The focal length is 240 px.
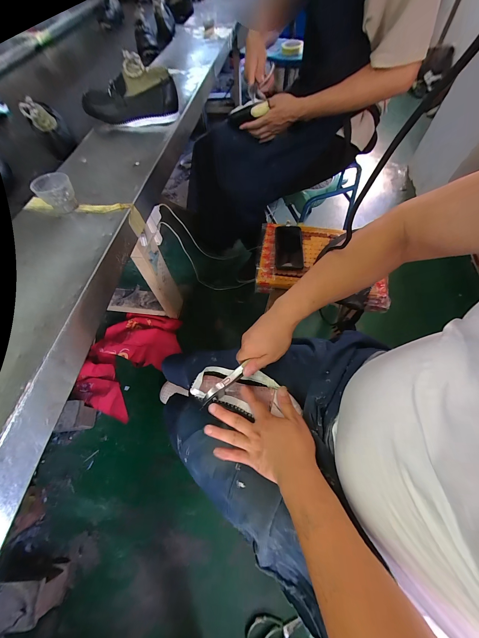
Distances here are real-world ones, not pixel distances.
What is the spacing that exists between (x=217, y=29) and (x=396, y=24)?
0.90m

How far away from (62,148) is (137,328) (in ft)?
2.15

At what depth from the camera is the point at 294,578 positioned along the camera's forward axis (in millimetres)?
340

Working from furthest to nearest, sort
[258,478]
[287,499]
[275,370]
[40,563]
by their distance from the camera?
[40,563] → [275,370] → [258,478] → [287,499]

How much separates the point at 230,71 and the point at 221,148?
6.185ft

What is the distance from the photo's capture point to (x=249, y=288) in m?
1.17

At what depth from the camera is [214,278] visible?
1120 millimetres

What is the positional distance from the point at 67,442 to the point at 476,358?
1.14 metres

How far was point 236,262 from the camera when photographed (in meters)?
1.07

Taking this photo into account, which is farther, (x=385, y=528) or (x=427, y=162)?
(x=427, y=162)

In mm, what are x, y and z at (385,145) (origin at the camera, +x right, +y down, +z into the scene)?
(978, -1165, 1582)

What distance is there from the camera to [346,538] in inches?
9.95

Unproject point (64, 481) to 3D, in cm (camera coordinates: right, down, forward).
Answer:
(-59.1, 55.0, 79.8)

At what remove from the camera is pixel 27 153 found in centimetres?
66.6

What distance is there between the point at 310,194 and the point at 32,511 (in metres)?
1.45

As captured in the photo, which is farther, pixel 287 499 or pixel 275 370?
pixel 275 370

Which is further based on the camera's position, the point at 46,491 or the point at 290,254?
the point at 290,254

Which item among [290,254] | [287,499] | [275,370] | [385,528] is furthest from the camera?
[290,254]

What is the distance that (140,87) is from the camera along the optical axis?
1.889ft

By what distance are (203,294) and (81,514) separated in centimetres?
91.0

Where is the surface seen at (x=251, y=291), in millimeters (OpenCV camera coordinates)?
(59, -139, 1175)

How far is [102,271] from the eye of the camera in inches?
15.78

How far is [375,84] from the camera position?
1.819 feet
